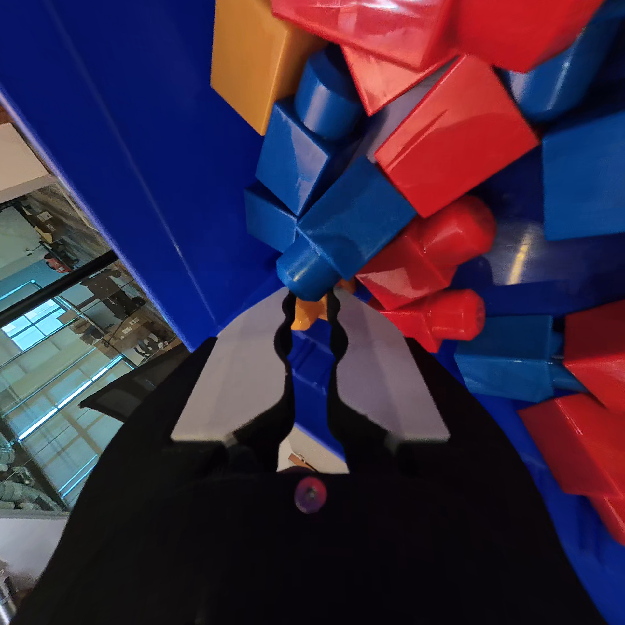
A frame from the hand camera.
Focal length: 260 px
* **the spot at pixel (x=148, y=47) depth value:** 96 mm
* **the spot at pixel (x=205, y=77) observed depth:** 114 mm
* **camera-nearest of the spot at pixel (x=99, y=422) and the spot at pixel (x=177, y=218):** the spot at pixel (x=177, y=218)
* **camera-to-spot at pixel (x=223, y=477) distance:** 52 mm
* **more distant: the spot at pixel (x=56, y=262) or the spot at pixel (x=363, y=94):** the spot at pixel (x=56, y=262)
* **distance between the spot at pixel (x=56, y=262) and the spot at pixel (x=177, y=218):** 6234 mm
